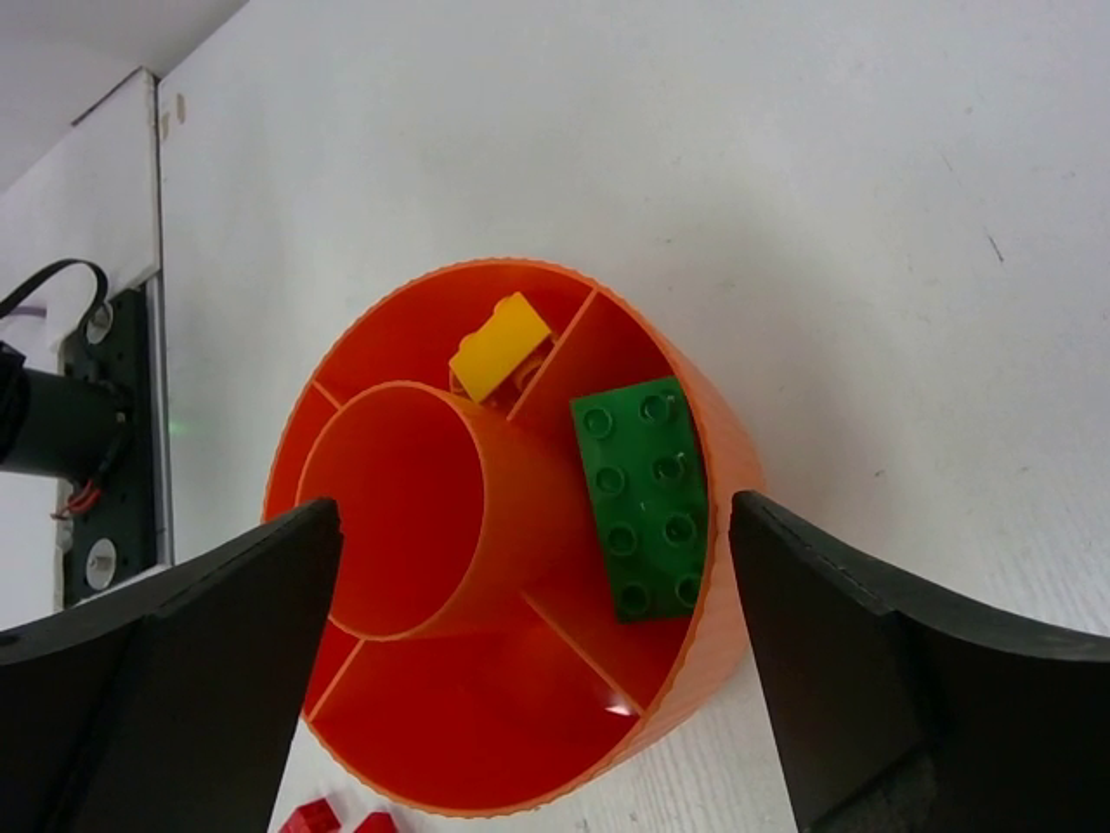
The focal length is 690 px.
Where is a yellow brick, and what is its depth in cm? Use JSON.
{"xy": [488, 356], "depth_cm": 20.4}
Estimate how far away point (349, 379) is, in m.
0.228
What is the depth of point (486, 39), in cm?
35.3
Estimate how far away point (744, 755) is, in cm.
22.4
